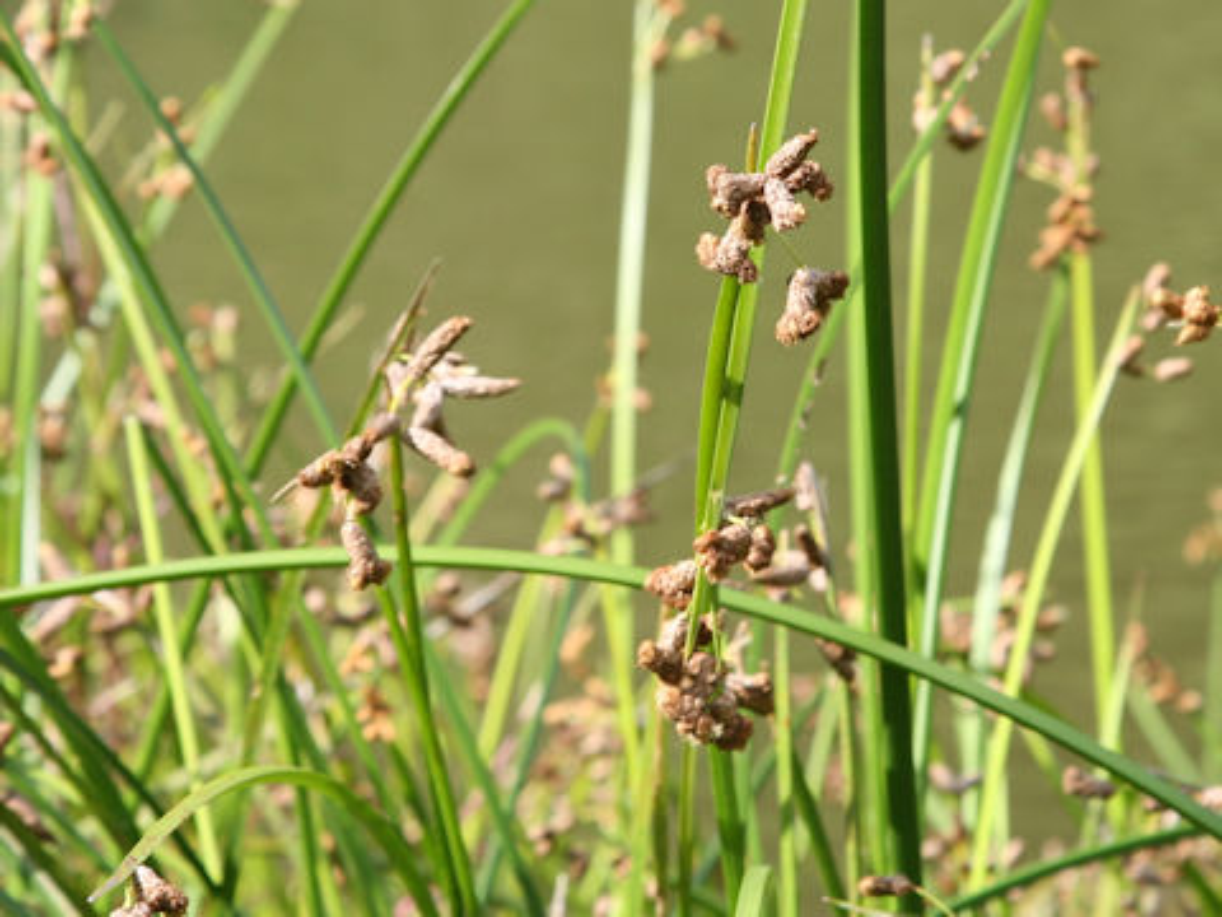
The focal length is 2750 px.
> Give me the longest visible dimension of the drooping brown flower head at pixel (759, 205). Use a full sentence.
In the real world, the longest dimension of the drooping brown flower head at pixel (759, 205) is about 2.1 cm.
> What's the end-to-end length of the dried brown flower cluster at pixel (418, 434)? Use a full sentence.
A ruler laid along the dried brown flower cluster at pixel (418, 434) would read about 3.7 cm.
